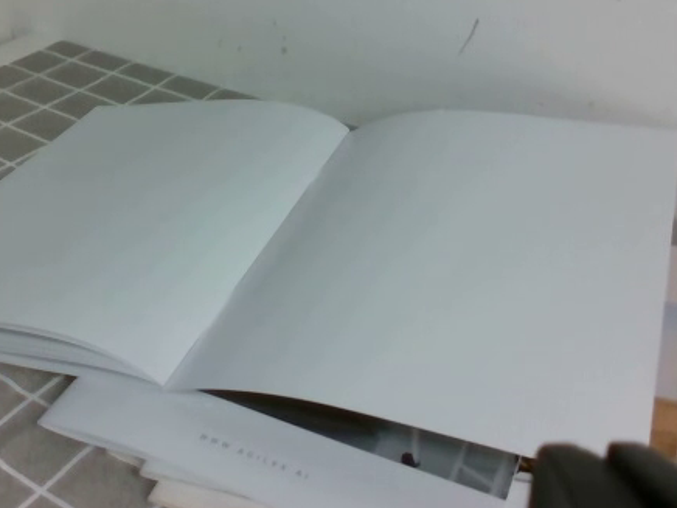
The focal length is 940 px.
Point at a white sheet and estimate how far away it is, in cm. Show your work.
Pixel: (463, 281)
Endpoints: (260, 255), (663, 300)
Apparent size = √((663 − 260)² + (300 − 255)²) = 406 px
Real size ≈ 20.5 cm
Distance = focal length × real size / apparent size = 940 × 20.5 / 406 = 47.5 cm
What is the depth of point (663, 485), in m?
0.10
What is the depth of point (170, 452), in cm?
42.6
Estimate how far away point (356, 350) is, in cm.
44.4
